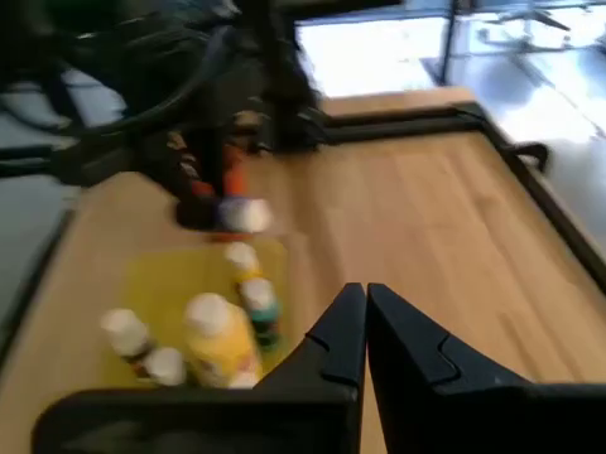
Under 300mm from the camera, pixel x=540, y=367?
no

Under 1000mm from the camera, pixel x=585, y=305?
yes

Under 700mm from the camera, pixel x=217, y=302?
yes

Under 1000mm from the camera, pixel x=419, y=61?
no

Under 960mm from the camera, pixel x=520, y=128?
no

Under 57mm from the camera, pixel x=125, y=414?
yes

